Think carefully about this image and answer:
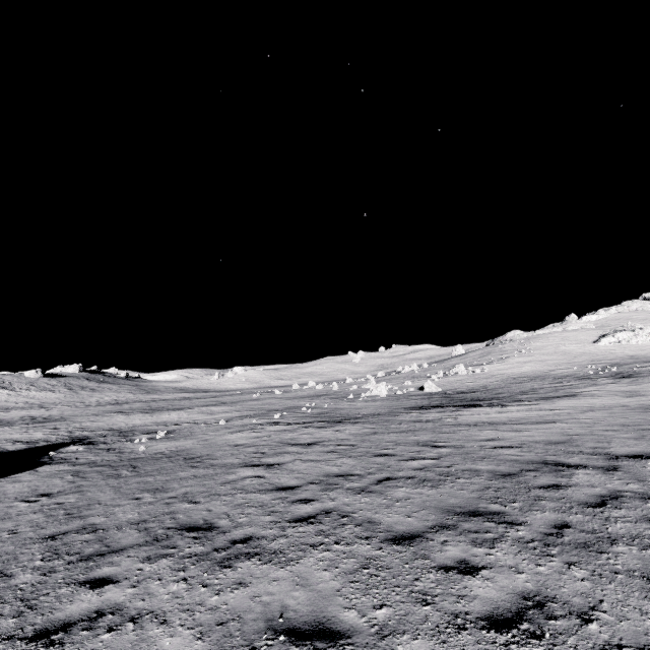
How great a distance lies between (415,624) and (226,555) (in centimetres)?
348

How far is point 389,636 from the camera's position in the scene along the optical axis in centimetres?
372

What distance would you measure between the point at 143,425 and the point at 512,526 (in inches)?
1132

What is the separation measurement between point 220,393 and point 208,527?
59.3 m

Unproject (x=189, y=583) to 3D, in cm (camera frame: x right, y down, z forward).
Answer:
(-212, 404, 508)

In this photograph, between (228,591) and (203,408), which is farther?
(203,408)

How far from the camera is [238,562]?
554 centimetres

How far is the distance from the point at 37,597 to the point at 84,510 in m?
4.49

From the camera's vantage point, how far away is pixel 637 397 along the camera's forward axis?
64.0 feet

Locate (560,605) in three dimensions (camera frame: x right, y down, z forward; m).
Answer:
(2.84, 3.39, 3.92)

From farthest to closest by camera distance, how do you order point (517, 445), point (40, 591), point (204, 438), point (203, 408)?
point (203, 408) > point (204, 438) > point (517, 445) > point (40, 591)

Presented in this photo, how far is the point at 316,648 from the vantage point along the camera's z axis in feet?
12.0

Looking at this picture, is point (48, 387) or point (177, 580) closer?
point (177, 580)

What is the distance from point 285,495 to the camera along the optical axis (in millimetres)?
8461

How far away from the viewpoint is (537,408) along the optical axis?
60.3 feet

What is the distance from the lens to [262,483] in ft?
31.4

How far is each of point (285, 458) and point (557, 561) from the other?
913 centimetres

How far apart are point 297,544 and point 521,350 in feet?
216

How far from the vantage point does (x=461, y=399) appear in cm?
2597

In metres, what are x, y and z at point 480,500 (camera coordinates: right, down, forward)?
(3.37, 3.78, 7.02)

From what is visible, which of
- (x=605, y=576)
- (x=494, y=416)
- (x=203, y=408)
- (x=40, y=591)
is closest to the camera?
(x=605, y=576)

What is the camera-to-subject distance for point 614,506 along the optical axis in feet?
20.4
